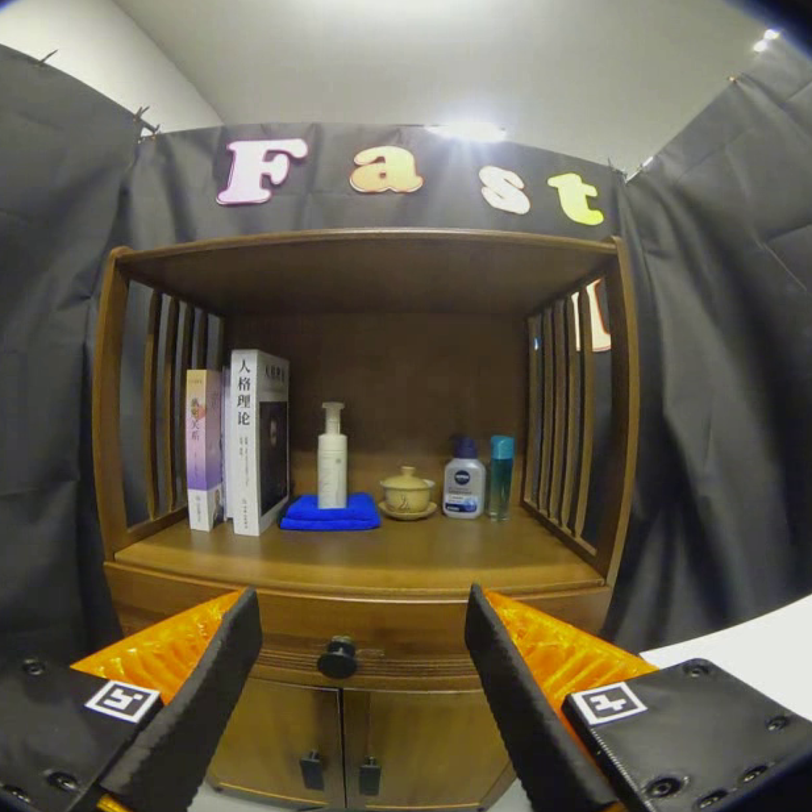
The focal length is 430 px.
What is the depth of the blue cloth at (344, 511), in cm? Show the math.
Physical size: about 12.6 cm
Opposite edges: (284, 515), (377, 510)
Size in pixels = sqrt((377 - 284)^2 + (515 - 510)^2) = 93 px
Distance from the camera = focal length * physical size / size in pixels = 430 * 12.6 / 93 = 58.3 cm
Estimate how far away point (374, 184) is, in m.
1.048
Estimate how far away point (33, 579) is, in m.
0.681
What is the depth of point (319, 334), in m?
0.720
